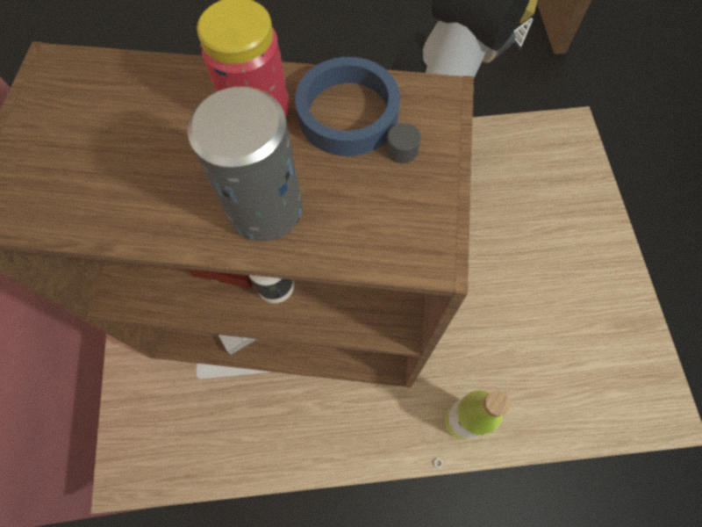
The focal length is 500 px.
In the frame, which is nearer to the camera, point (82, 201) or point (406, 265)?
point (406, 265)

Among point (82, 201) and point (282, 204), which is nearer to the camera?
point (282, 204)

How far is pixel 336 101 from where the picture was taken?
0.49 metres

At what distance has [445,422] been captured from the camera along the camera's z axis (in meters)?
0.84

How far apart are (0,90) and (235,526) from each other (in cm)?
121.1

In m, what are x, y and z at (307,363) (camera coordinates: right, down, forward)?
(-0.075, 0.173, 0.875)

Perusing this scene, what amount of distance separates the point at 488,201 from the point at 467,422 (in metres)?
0.47

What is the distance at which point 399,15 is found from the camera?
2173mm

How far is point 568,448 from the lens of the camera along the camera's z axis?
82.6cm

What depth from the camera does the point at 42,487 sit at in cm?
87.2

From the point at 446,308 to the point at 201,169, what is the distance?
0.26m

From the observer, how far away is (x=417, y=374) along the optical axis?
0.75 meters

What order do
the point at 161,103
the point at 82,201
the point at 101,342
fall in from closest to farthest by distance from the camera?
the point at 82,201, the point at 161,103, the point at 101,342

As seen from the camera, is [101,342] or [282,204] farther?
[101,342]

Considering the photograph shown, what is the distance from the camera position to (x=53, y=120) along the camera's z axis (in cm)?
49.0

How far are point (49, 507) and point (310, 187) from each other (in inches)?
32.26

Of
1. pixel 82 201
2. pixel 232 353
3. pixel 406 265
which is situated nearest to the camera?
pixel 406 265

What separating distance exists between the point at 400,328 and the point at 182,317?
28.4cm

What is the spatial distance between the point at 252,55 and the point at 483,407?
49.4cm

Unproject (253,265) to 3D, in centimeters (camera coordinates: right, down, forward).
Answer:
(-8.3, 0.2, 42.9)

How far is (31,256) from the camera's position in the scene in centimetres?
54.6

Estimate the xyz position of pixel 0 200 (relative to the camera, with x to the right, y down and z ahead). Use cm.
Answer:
(-31.7, -5.7, 45.7)

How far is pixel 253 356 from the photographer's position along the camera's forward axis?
88.1 cm
